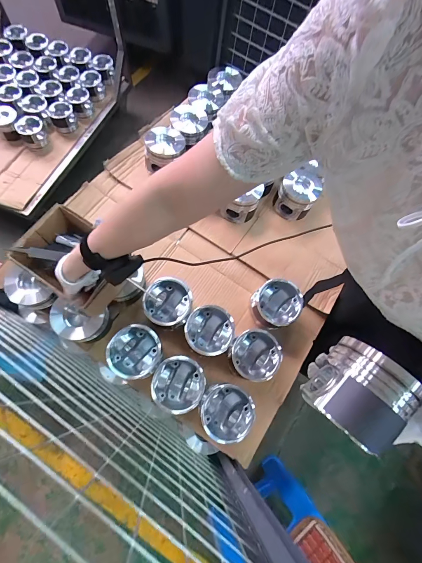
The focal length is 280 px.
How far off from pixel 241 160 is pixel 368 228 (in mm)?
139

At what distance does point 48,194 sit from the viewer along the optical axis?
1.360 m

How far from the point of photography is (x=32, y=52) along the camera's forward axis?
1.519 meters

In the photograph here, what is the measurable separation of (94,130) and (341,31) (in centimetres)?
165.2

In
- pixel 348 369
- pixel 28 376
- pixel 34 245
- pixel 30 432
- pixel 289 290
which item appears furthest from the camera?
pixel 30 432

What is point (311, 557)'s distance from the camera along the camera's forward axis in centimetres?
70.9

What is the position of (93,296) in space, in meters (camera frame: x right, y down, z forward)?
(-0.229, 0.028, 0.554)

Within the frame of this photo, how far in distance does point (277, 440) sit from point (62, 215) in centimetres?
115.4

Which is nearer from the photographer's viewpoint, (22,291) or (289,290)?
(22,291)

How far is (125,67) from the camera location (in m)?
1.619

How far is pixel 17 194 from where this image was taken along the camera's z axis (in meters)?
1.274

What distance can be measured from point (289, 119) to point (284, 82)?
27 mm

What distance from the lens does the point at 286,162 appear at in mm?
281

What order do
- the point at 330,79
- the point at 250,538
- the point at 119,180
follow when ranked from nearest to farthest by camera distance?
the point at 330,79
the point at 250,538
the point at 119,180

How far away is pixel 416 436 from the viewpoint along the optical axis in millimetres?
364

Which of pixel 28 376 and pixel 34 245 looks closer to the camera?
pixel 34 245

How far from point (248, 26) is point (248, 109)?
0.826m

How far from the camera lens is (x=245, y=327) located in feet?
2.485

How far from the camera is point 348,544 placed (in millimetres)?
1112

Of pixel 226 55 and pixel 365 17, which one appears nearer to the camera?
pixel 365 17

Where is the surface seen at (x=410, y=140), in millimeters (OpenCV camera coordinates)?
(147, -104, 210)

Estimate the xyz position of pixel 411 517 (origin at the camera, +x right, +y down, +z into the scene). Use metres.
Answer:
(0.745, 0.881, 1.061)

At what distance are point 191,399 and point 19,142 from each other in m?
1.507
